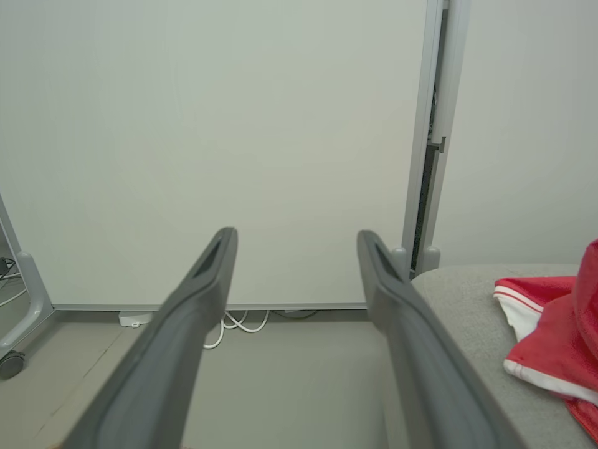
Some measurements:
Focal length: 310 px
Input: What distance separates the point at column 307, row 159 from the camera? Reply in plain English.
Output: The point at column 307, row 159 has a depth from the camera of 64.9 centimetres.
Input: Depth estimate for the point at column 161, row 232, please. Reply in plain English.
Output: The picture puts the point at column 161, row 232 at a depth of 72.7 centimetres.
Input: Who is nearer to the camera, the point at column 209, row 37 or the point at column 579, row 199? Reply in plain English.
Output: The point at column 209, row 37 and the point at column 579, row 199 differ in depth, and the closer of them is the point at column 209, row 37.
